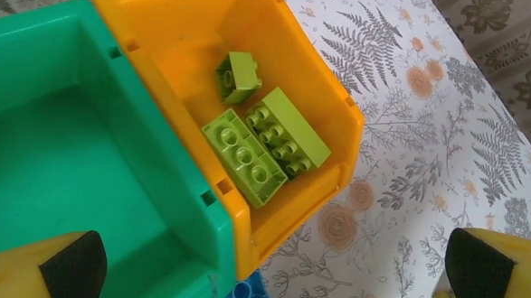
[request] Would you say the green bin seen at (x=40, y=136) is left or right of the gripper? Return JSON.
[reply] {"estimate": "left"}
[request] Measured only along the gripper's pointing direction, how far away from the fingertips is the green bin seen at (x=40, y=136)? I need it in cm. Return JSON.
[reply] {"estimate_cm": 12.2}
